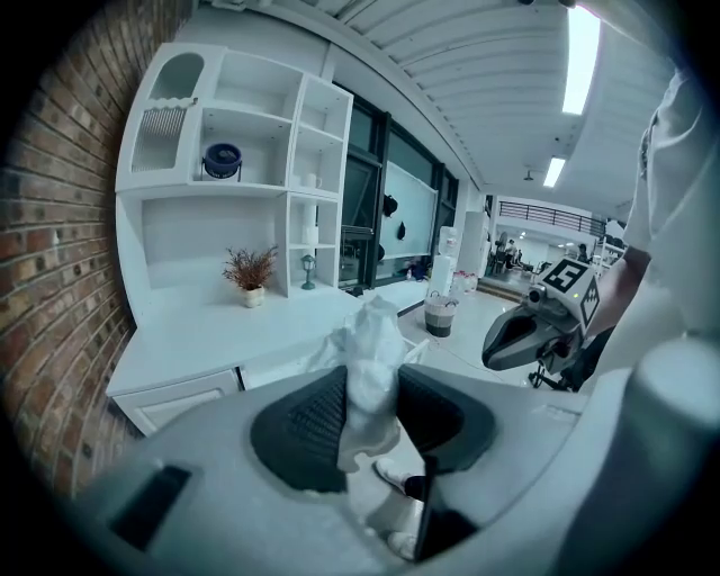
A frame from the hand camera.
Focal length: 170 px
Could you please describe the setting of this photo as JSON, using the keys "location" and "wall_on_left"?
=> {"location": "indoor room", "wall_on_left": "brick"}
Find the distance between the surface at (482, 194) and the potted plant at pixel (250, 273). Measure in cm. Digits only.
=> 559.9
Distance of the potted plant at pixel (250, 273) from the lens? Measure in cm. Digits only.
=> 62.5
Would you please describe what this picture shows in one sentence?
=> A fisheye view from a gripper holding a crumpled, pale translucent item in front of a white shelving unit beside a brick wall, with a second gripper-like device bearing black-and-white markers on the right.
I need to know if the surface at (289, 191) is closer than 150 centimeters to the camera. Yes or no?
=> yes
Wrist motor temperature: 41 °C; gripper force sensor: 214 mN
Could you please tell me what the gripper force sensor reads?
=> 214 mN
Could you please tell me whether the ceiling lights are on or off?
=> They are on.
